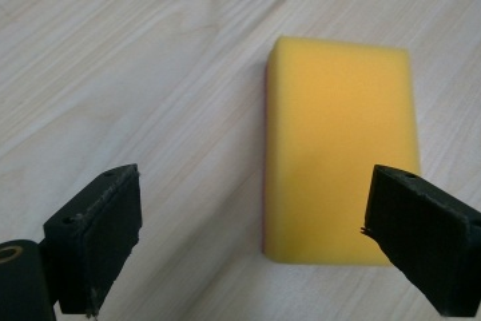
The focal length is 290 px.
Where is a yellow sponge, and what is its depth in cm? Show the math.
Pixel: (341, 130)
Endpoints: (340, 264), (344, 43)
Size in pixels = sqrt((344 - 340)^2 + (264 - 43)^2) = 221 px
Physical size: about 10.9 cm
Depth = focal length * physical size / size in pixels = 290 * 10.9 / 221 = 14.3 cm
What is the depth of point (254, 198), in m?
0.156
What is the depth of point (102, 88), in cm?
15.9
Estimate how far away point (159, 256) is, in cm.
14.6
